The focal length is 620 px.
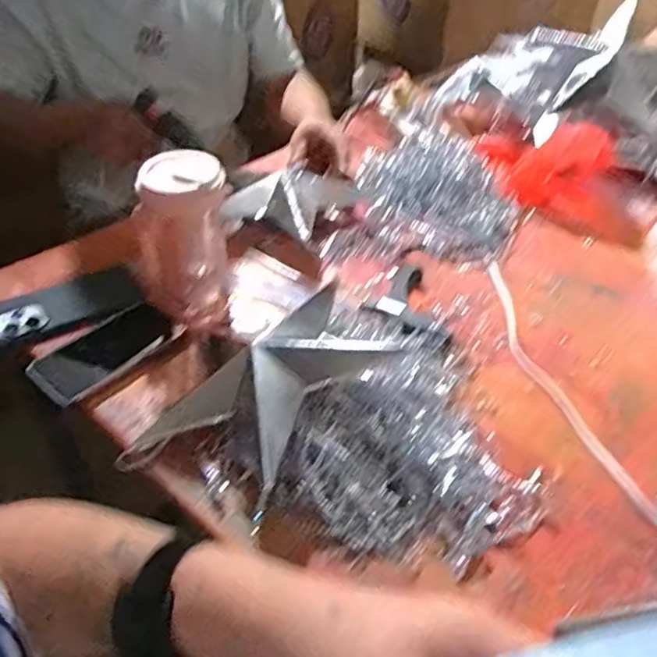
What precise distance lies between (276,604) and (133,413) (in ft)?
1.269

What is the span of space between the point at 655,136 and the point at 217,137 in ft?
2.582

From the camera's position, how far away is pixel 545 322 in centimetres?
70.8

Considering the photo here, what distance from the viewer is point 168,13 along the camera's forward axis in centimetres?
110.5

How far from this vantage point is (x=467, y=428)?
57.3 cm

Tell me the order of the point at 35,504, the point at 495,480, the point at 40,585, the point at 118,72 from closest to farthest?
the point at 40,585, the point at 35,504, the point at 495,480, the point at 118,72

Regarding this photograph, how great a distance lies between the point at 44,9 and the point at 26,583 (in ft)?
3.305

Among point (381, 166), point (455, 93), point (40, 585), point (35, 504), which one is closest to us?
point (40, 585)

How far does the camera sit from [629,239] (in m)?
0.852

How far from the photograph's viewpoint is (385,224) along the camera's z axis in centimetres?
86.1

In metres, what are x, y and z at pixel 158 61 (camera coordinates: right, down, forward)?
(-0.307, -0.481, 1.122)

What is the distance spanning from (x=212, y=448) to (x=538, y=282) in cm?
44.8

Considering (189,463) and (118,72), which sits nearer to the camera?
(189,463)

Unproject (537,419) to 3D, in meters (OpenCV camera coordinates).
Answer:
(0.201, 0.087, 0.599)

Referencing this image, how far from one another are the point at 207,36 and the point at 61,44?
25.2 centimetres

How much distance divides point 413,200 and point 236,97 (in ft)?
1.714

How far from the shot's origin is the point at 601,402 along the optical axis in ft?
2.009

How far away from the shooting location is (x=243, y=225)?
2.869 feet

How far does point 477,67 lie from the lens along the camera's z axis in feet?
3.454

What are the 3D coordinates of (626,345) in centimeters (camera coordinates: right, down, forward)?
(32.5, 1.8, 67.8)

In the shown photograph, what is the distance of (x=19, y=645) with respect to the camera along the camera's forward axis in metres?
0.324

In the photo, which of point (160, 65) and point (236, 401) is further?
point (160, 65)

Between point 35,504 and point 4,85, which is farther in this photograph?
point 4,85
